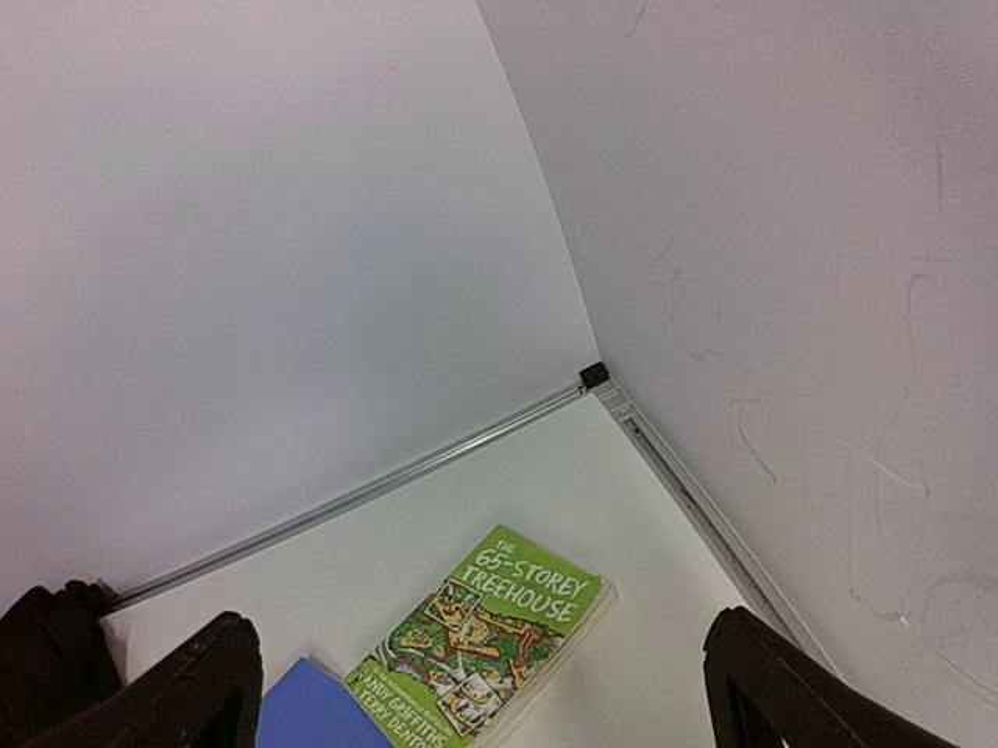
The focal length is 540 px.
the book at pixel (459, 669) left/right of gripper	left
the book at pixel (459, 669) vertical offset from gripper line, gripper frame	10.7 in down
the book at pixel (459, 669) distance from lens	14.3 in
